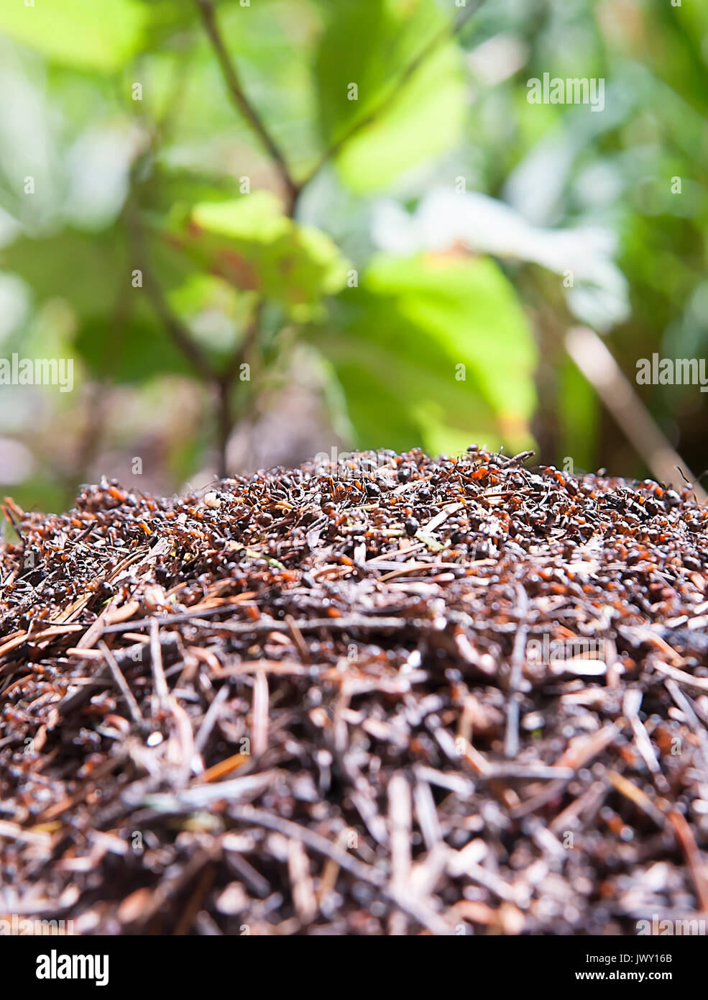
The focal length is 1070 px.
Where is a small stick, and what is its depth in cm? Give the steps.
Position in the image: (158, 665)
Endpoints: (153, 618), (163, 708)
Apparent size = √((163 − 153)² + (708 − 618)²) = 91 px
Real size ≈ 1.8 cm
Depth = focal length × real size / apparent size = 1070 × 1.8 / 91 = 21.2 cm
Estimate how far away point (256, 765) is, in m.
0.197
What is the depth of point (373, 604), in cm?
21.3
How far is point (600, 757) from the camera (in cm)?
19.7
